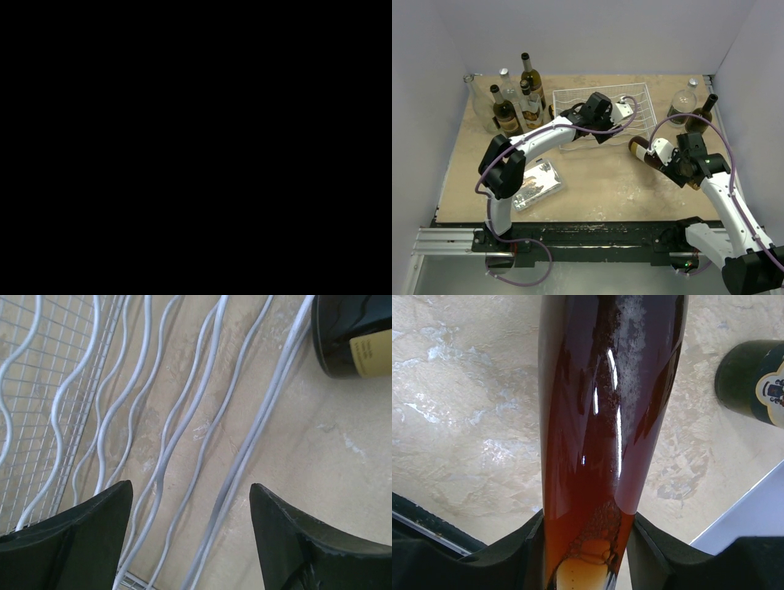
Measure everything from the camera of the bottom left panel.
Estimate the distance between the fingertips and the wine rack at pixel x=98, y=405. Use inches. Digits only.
6.6
